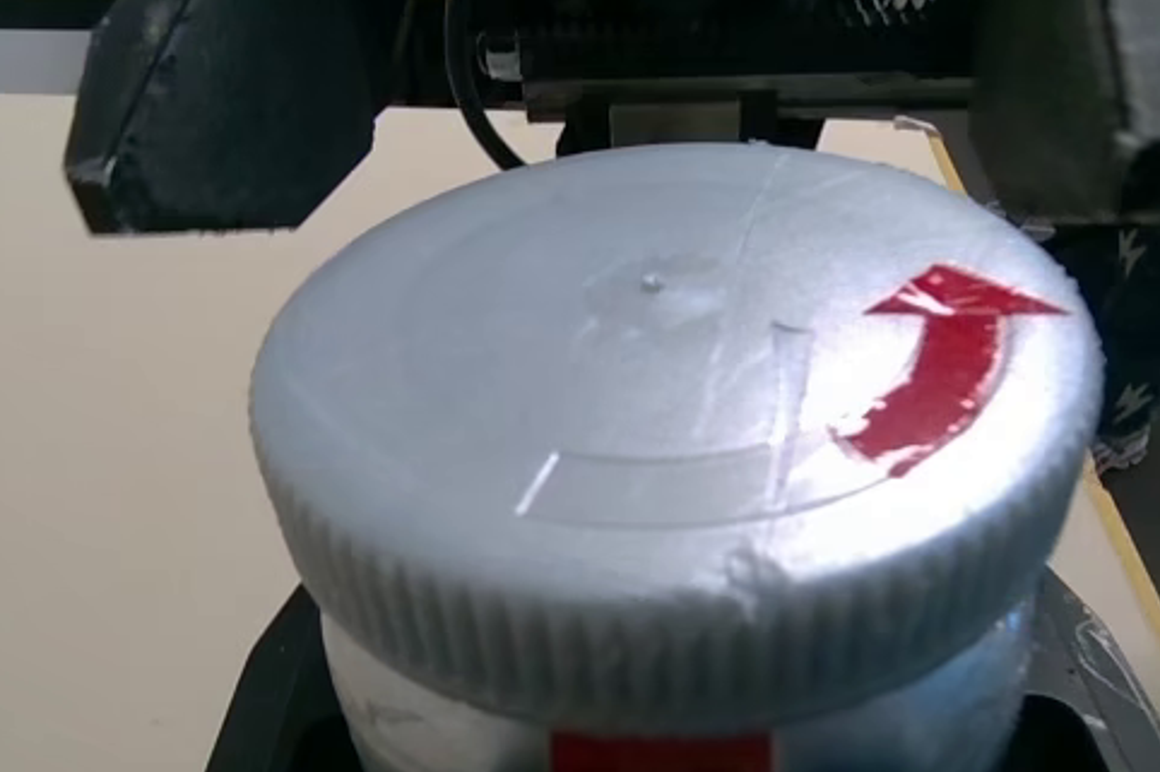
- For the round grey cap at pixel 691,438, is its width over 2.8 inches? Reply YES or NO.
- NO
